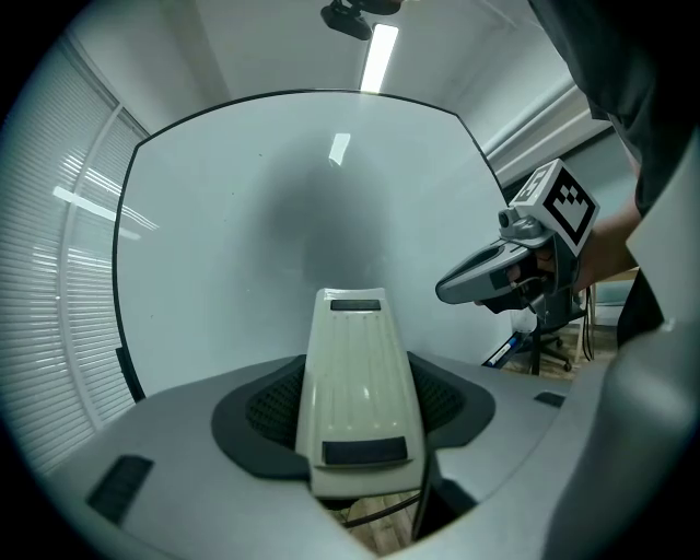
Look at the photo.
Input: Compute the depth of pixel [473, 214] in camera coordinates. Round it.
Output: Roughly 42 cm from the viewpoint.
Input: Compute the depth of pixel [319, 280] in camera coordinates. Round it.
Output: Roughly 29 cm from the viewpoint.
Input: Compute the depth of pixel [311, 211] in camera coordinates. Round it.
Output: Roughly 30 cm from the viewpoint.
Input: Compute the depth of pixel [427, 179] in camera coordinates. Round it.
Output: Roughly 39 cm from the viewpoint.
Input: Compute the depth of pixel [283, 162] in camera coordinates. Round it.
Output: Roughly 30 cm from the viewpoint.
